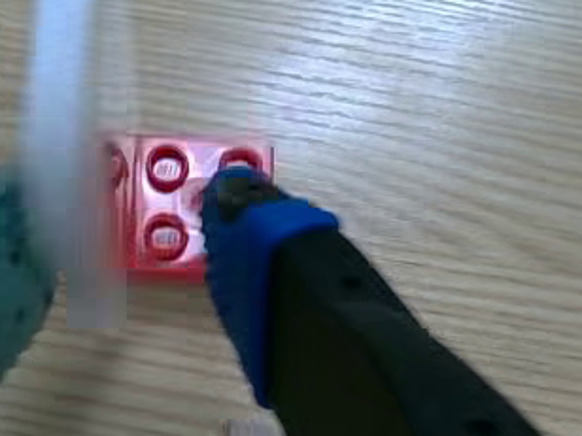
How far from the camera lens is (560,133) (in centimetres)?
20.0

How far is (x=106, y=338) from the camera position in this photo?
181 mm

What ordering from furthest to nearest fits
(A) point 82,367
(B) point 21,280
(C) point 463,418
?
(A) point 82,367 > (B) point 21,280 > (C) point 463,418

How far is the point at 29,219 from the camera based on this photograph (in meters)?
0.108

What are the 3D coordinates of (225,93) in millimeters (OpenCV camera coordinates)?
(-17, -33, 194)

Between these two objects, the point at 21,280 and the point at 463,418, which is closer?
the point at 463,418

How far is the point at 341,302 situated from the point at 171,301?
0.105 metres

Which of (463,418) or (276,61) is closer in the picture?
(463,418)

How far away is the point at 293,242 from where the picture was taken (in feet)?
0.321

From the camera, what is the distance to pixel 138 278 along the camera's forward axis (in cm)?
17.6

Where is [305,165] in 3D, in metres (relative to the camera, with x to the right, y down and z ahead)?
(0.003, -0.014, 0.193)

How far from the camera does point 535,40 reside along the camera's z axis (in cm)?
20.4

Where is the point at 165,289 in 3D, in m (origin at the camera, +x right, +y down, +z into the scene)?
(-0.032, 0.018, 0.184)

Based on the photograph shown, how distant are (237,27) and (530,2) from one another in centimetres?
8.0

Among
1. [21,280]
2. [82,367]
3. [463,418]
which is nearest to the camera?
[463,418]

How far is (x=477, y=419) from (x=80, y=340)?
0.131 metres

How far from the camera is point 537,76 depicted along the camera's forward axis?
0.202 metres

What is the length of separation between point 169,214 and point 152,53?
5.8 centimetres

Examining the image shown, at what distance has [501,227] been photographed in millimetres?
195

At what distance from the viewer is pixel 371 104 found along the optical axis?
197 mm

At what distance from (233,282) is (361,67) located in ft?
0.340

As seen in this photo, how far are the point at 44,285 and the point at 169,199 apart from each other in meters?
0.042

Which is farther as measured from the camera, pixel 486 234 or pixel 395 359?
pixel 486 234
